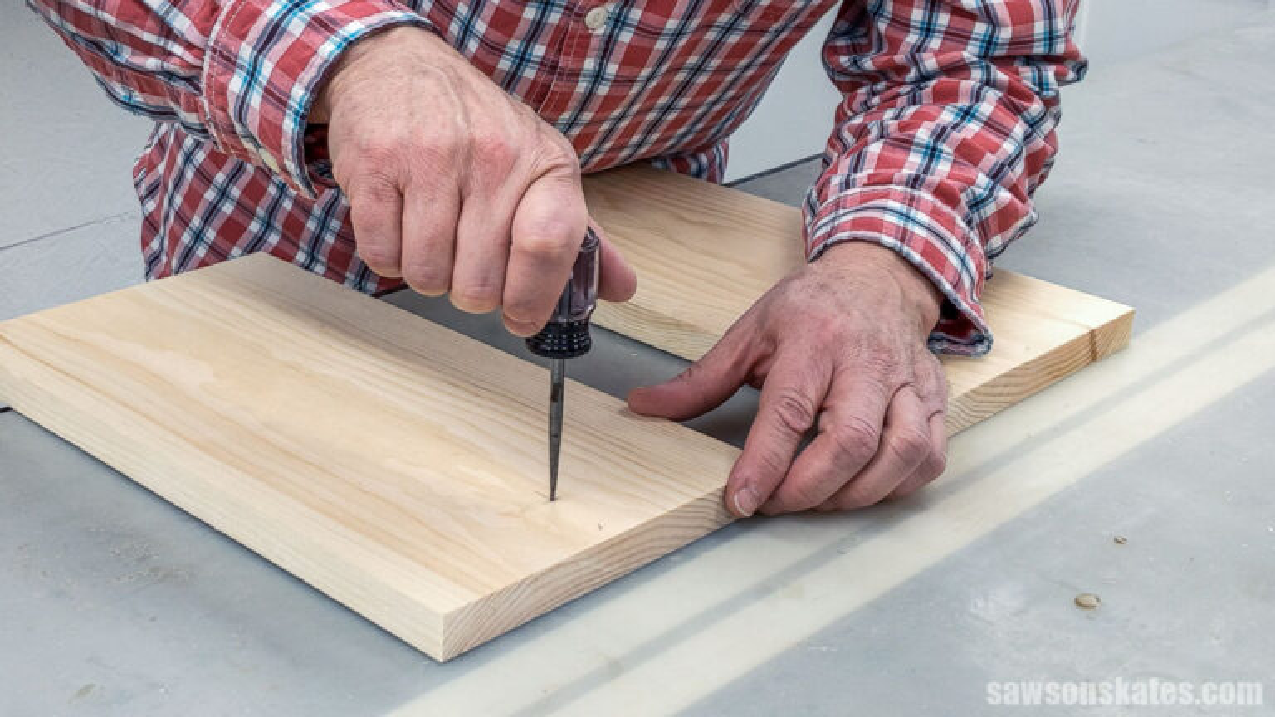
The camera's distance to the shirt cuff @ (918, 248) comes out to 1.129 m.
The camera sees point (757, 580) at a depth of 0.937 m.
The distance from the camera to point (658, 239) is 1.230 m.
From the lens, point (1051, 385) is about 1.121 m away.
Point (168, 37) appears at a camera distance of 1.064 m.
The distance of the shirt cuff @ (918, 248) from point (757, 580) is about 0.262 m.
